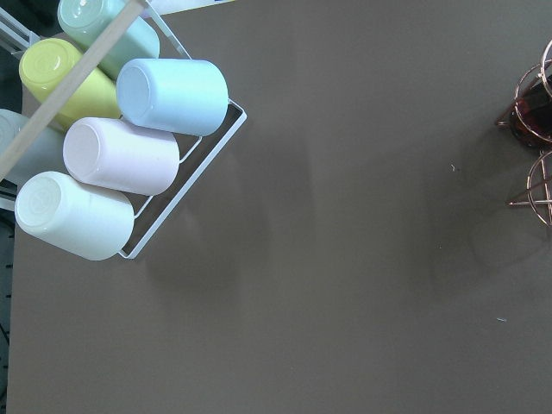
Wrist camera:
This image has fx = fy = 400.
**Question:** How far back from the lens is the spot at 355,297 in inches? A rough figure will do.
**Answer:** I'd estimate 17 in.

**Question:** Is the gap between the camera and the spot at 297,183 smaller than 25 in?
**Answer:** Yes

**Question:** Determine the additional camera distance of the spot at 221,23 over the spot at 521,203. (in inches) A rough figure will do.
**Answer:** It's 4 in deeper.

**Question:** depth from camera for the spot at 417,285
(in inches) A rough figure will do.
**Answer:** Maybe 17 in.

